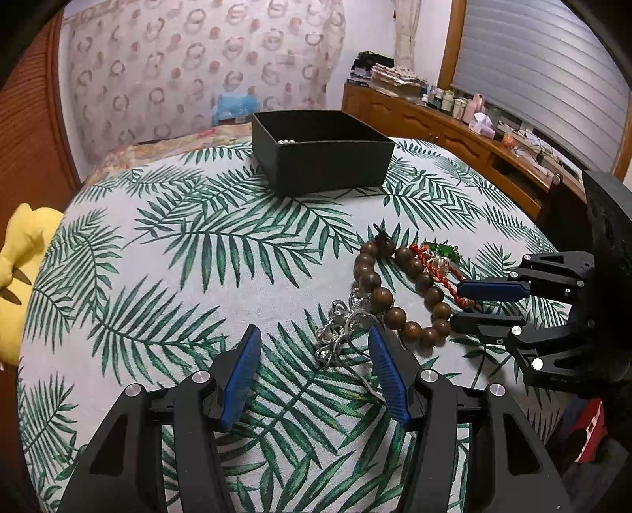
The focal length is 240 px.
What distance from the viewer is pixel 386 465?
0.092 m

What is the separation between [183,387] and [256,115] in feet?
0.983

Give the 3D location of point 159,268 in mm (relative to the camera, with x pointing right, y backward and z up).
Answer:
(-118, -157, 0)

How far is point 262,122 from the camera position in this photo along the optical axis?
264mm

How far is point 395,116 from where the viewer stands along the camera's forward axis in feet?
4.655

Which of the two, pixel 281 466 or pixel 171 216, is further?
pixel 171 216

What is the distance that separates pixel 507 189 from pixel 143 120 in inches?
97.73

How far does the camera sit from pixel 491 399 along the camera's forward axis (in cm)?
5.6

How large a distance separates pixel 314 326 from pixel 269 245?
2.94 inches

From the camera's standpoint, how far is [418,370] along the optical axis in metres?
0.081

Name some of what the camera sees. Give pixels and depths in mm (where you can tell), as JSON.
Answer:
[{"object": "palm-leaf tablecloth", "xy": [178, 276], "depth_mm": 155}, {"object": "silver hair comb", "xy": [340, 336], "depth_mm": 133}, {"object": "black box", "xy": [324, 158], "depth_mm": 208}, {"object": "wooden cabinet", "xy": [435, 122], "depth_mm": 1153}, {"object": "brown wooden bead bracelet", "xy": [381, 294]}, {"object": "red cord bracelet", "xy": [437, 275]}]

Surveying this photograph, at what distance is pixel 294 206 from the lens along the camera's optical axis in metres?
0.220

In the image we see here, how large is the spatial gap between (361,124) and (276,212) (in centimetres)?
16.6

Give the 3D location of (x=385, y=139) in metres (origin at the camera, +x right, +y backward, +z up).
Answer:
(0.076, -0.231, 0.141)

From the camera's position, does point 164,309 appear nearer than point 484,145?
Yes

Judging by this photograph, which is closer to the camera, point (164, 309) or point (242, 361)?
point (242, 361)

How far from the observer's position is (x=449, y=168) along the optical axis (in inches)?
13.81

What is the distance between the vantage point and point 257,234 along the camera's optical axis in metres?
0.190
